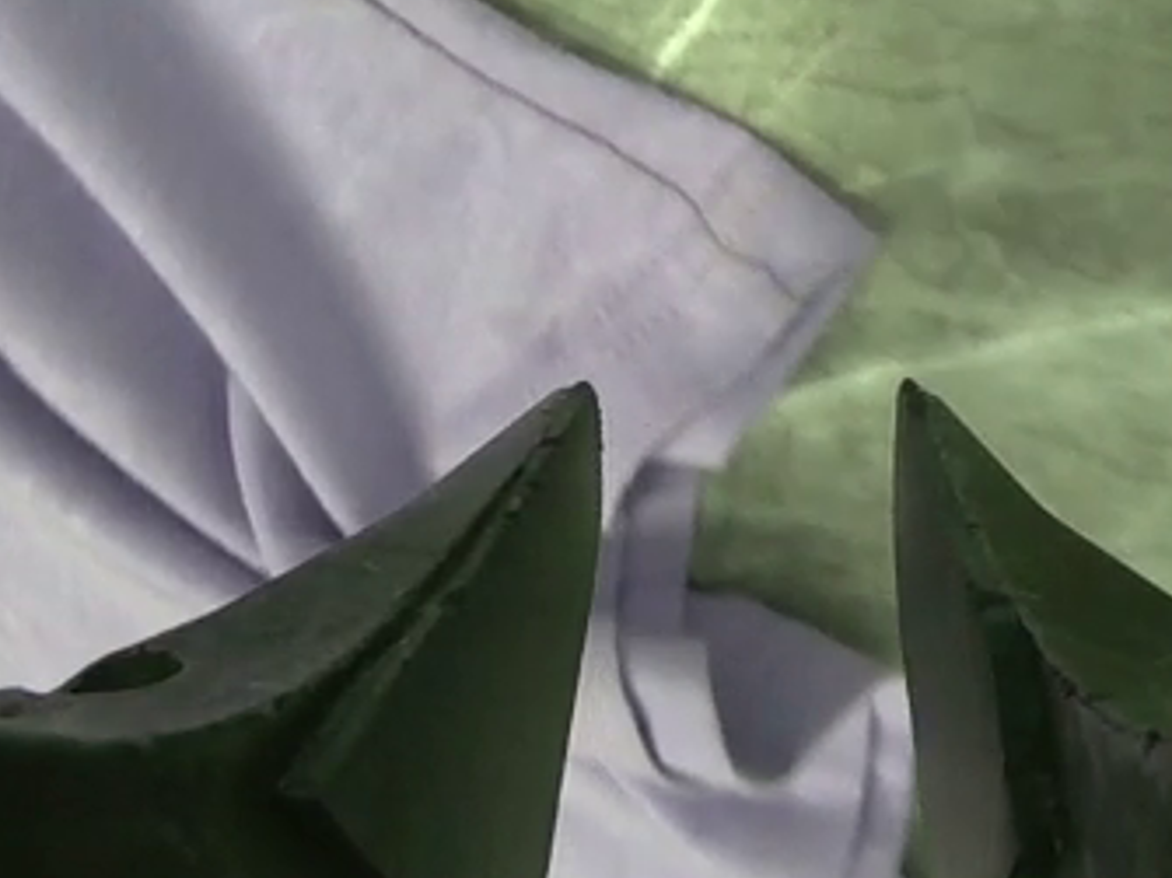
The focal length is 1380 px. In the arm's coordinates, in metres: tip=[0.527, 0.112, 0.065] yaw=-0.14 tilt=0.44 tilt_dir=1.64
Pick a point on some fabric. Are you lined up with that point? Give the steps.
Fabric: pixel (113, 225)
Spot straight below the gripper: (785, 253)
Gap right in the image: about -0.094 m
Gap up in the image: about 0.003 m
Image right, in the arm's axes = (cos(yaw), sin(yaw)) = (cos(-0.14), sin(-0.14)) = (0.990, -0.140)
Image up, in the arm's axes = (-sin(yaw), cos(yaw)) = (0.140, 0.990)
Move = gap right * image right + gap up * image up = -0.094 * (0.990, -0.140) + 0.003 * (0.140, 0.990) = (-0.093, 0.016) m
New position = tip + move = (0.527, 0.112) + (-0.093, 0.016) = (0.434, 0.128) m
Distance to move = sqrt((-0.093)^2 + 0.016^2) = 0.094 m
Lined up (within 0.02 m)? 0.094 >= 0.02, so no
